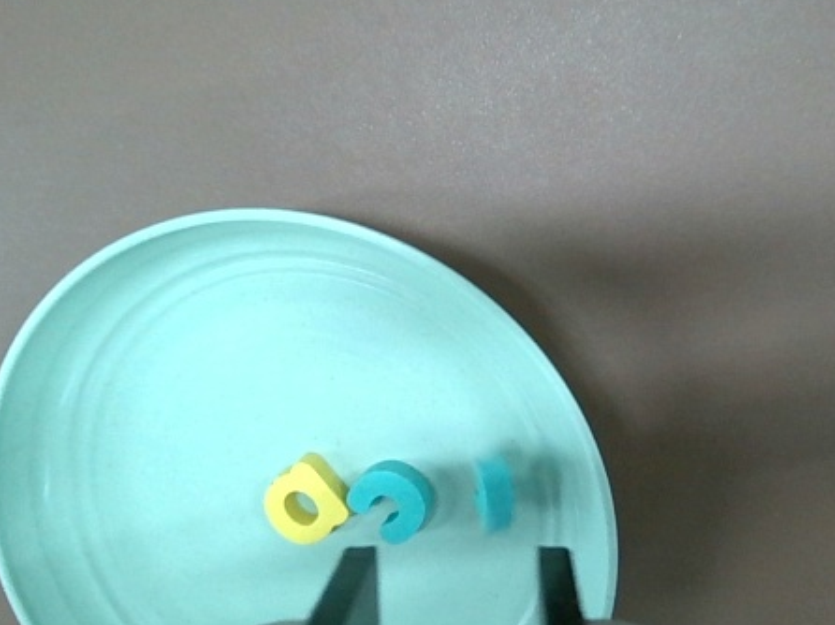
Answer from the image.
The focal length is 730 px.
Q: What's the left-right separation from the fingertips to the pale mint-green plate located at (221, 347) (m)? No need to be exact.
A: That's 0.08 meters to the left.
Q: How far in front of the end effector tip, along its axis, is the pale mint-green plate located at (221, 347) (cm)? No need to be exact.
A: Approximately 6 centimeters.
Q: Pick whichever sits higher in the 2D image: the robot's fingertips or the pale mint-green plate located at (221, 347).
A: In the 2D image, the pale mint-green plate located at (221, 347) appears higher than the robot's fingertips.
